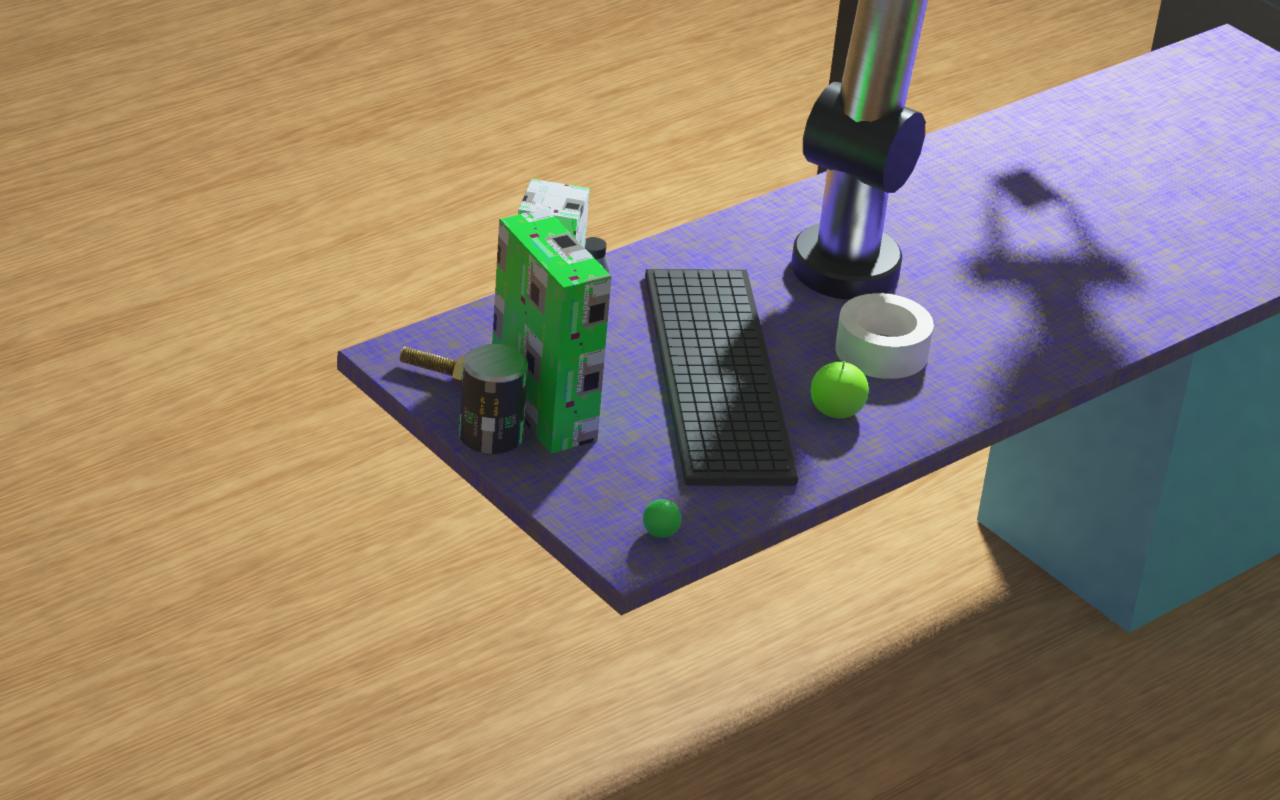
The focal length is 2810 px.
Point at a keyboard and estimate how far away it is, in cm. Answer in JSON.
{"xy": [719, 379], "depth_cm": 335.8}
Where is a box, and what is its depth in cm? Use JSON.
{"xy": [553, 325], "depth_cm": 315.2}
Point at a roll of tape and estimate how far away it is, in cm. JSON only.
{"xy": [887, 321], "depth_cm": 348.2}
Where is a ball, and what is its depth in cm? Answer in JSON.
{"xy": [662, 518], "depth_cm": 310.2}
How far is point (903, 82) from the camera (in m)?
3.42
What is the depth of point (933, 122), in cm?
542.0
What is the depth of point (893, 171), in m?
3.46
